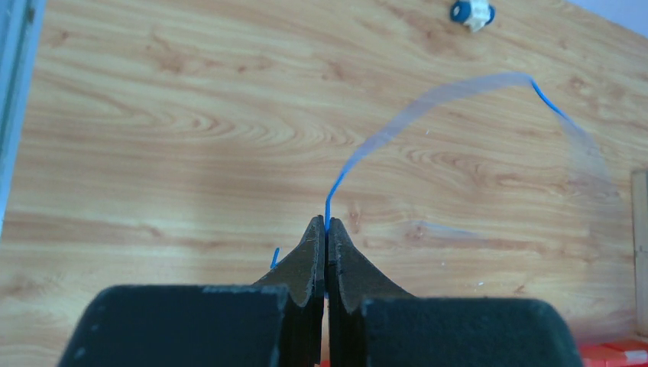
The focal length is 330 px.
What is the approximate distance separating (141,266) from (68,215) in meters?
0.08

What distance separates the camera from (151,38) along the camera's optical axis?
0.33 metres

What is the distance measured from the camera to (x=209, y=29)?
35.0cm

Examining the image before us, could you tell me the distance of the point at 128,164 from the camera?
1.017 feet

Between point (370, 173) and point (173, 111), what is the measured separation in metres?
0.23

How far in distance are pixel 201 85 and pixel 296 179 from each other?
0.14 metres

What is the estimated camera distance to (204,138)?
337 millimetres

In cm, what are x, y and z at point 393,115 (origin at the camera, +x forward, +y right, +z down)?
(42.4, 8.2, -9.2)

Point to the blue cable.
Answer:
(333,191)

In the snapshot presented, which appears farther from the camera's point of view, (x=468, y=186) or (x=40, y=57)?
(x=468, y=186)

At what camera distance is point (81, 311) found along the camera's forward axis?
11.24 inches

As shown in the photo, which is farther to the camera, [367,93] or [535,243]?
[535,243]

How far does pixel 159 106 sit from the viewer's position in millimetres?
325

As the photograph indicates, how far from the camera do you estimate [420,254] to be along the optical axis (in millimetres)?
419

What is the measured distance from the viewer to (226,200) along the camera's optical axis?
0.34 meters

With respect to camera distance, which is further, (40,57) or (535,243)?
(535,243)

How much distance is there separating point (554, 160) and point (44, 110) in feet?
2.17

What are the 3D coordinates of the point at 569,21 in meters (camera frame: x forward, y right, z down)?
(0.580, 0.426, -0.294)
